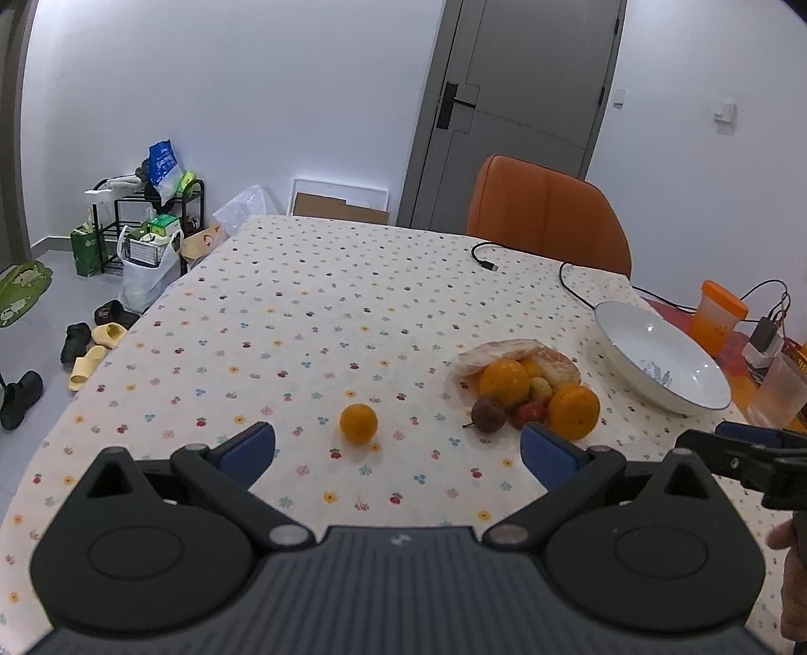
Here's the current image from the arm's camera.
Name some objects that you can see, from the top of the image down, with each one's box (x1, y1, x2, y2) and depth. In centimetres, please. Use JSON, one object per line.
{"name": "brown leather chair", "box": [467, 155, 631, 277], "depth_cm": 73.3}
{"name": "black metal rack", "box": [92, 178, 205, 275], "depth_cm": 152.4}
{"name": "clear plastic bag", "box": [213, 185, 276, 236], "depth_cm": 148.1}
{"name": "clear plastic bag", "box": [117, 227, 183, 313], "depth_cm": 135.0}
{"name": "orange plastic cup", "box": [688, 280, 748, 357], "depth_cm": 44.0}
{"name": "white bowl", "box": [595, 301, 731, 415], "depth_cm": 38.9}
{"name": "yellow shoe", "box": [91, 322, 127, 350], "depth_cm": 119.2}
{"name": "yellow shoe", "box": [68, 345, 108, 391], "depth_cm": 101.3}
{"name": "small orange fruit", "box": [519, 358, 543, 378], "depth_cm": 29.7}
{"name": "small orange fruit", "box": [478, 359, 530, 409], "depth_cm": 26.2}
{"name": "small orange fruit", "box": [546, 385, 600, 441], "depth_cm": 24.6}
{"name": "red fruit", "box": [510, 399, 548, 430], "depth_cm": 25.3}
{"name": "small orange fruit", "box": [339, 403, 378, 444], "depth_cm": 22.0}

